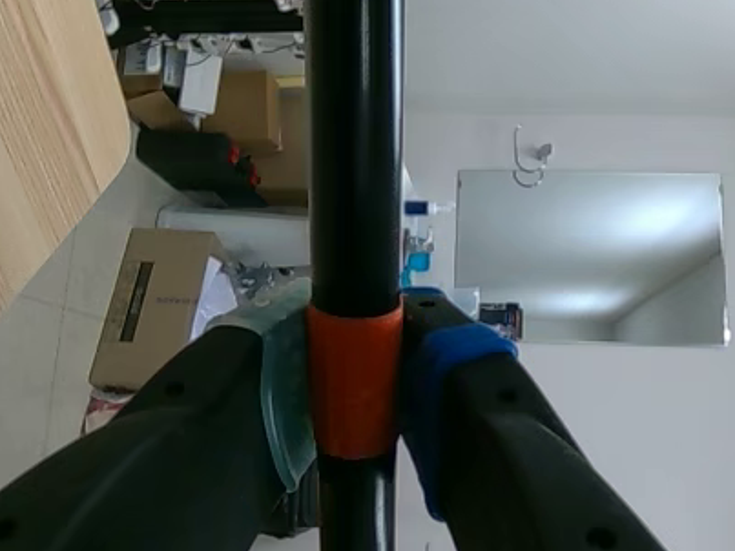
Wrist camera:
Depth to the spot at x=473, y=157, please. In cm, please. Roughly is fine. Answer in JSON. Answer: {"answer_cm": 233}
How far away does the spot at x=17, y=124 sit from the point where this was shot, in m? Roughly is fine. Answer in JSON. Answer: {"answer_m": 0.45}
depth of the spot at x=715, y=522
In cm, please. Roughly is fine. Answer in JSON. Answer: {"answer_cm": 196}
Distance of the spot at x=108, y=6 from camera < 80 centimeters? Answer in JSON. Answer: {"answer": false}
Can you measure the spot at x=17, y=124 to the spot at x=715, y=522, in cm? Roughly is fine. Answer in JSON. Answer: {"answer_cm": 209}
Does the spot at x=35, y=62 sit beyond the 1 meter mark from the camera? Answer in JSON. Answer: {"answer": false}
